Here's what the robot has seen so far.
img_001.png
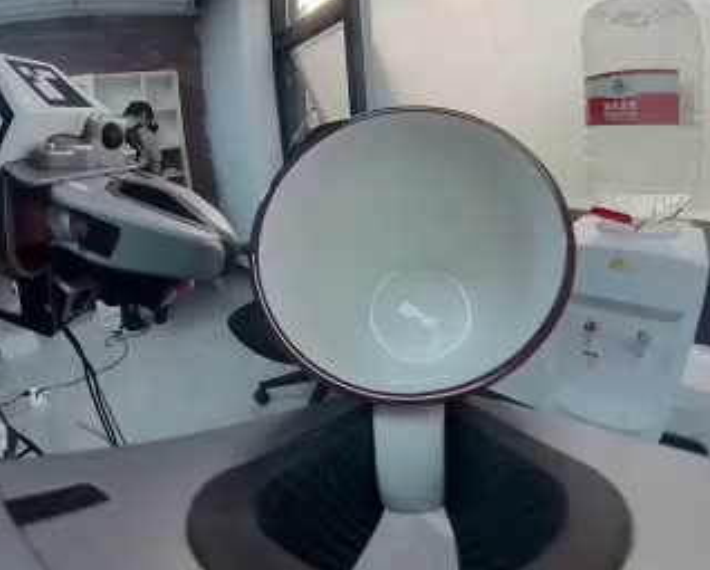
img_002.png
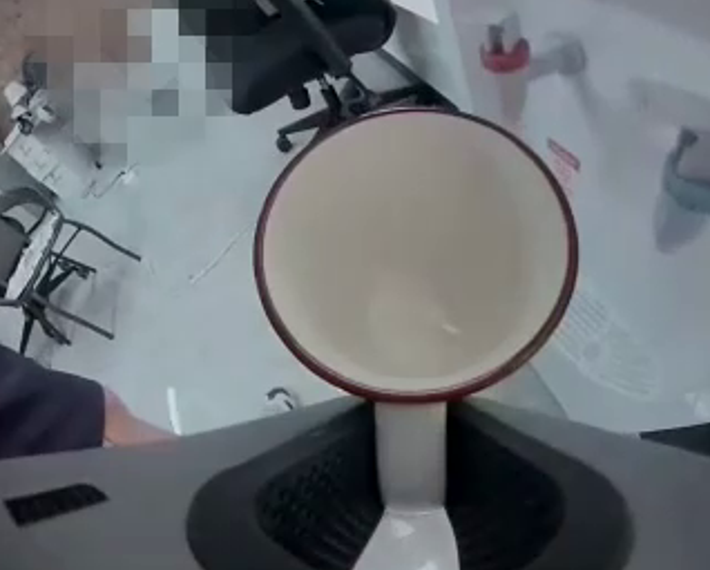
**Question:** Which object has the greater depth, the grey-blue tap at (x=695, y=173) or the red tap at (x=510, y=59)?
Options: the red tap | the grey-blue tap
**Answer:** the red tap

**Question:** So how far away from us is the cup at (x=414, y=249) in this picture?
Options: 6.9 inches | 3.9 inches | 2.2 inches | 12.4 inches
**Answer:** 3.9 inches

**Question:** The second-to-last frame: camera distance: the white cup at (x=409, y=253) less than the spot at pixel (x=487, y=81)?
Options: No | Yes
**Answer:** Yes

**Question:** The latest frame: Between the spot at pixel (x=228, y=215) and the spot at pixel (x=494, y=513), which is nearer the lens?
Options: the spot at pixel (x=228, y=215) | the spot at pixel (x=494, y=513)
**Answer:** the spot at pixel (x=494, y=513)

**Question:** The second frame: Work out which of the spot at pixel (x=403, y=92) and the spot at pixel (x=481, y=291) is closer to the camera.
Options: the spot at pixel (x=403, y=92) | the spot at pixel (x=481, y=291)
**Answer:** the spot at pixel (x=481, y=291)

